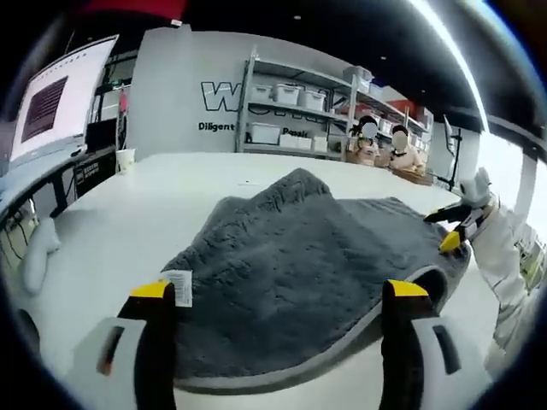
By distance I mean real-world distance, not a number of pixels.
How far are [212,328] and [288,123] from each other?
2.933m

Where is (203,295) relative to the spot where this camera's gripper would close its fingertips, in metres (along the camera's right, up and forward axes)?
(-0.061, -0.028, 0.008)

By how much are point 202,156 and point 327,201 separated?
690 millimetres

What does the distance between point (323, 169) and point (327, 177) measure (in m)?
0.152

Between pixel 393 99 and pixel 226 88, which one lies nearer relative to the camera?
pixel 226 88

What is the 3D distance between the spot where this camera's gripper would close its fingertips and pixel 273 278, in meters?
0.048

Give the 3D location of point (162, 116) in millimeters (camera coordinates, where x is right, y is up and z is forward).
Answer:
(-1625, 1259, 1969)

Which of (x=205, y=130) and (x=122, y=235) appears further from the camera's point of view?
(x=205, y=130)

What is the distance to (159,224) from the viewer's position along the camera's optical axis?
23.2cm

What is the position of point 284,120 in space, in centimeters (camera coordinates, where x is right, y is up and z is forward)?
(11.3, 134.4, 263.7)

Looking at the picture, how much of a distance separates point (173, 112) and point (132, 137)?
0.741 metres

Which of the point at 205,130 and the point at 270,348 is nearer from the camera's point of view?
the point at 270,348

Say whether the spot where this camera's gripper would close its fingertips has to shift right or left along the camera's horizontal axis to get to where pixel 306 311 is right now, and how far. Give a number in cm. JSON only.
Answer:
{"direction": "right", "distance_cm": 2.7}

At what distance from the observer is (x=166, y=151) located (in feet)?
7.214

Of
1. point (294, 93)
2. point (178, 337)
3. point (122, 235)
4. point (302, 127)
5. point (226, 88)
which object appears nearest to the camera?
point (178, 337)

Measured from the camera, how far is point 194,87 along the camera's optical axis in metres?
1.981

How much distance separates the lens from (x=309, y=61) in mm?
2312

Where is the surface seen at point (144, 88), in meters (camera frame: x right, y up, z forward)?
(-1.880, 1.649, 1.617)

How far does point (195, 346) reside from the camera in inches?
3.45

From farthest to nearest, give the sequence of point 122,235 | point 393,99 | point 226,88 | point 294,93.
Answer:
point 393,99
point 226,88
point 294,93
point 122,235

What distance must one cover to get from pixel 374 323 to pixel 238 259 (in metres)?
0.152

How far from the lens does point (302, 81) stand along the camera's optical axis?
7.930ft

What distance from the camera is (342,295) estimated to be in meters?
0.150

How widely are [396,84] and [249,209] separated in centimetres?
474.3

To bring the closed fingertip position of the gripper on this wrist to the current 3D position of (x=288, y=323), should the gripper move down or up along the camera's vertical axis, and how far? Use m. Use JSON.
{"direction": "down", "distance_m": 0.043}

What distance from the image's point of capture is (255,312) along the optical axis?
0.128 metres

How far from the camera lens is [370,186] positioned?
624 mm
